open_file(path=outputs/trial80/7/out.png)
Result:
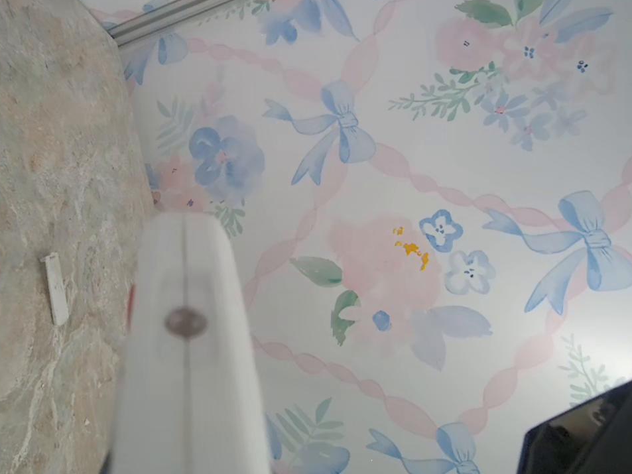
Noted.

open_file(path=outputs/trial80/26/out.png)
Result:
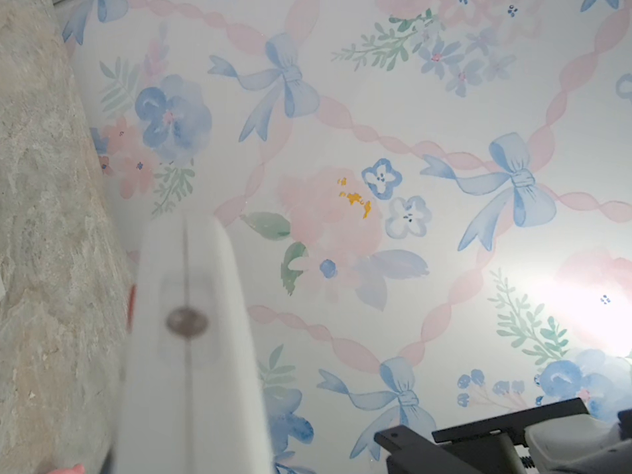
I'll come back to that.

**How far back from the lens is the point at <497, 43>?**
816 mm

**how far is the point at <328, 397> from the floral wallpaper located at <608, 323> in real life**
446 mm

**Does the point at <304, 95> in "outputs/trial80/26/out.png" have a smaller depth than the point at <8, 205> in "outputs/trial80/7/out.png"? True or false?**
false

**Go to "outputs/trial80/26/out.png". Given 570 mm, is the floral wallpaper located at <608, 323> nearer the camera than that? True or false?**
false

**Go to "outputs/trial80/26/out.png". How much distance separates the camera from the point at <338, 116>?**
799 mm

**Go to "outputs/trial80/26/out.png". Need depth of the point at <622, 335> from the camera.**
884 mm

